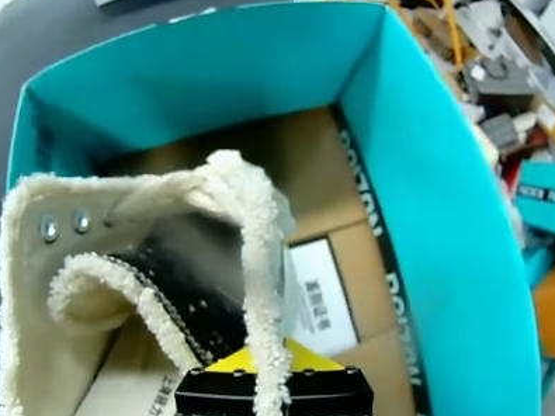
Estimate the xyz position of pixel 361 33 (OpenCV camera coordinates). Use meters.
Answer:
(0.071, -0.152, 0.218)

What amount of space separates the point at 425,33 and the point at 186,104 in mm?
1950

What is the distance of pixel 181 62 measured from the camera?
0.659 ft

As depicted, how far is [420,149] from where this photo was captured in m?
0.206

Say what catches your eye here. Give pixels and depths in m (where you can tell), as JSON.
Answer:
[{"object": "black-and-white canvas shoe", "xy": [110, 309]}, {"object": "open teal cardboard shoebox", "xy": [446, 255], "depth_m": 0.195}]

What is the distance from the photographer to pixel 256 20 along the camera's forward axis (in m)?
0.185

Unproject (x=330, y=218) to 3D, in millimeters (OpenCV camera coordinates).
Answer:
(52, 10, 291)

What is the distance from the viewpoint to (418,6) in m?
1.615

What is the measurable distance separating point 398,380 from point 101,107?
0.368 meters

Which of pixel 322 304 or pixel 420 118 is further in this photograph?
pixel 322 304

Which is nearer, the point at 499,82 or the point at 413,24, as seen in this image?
the point at 499,82

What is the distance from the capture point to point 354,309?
10.41 inches

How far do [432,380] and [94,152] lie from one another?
391 millimetres

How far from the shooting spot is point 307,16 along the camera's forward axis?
192 millimetres

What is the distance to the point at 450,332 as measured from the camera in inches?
7.58

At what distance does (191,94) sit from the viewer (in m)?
0.244

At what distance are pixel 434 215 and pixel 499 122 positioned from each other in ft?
4.468

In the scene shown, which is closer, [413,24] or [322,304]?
[322,304]
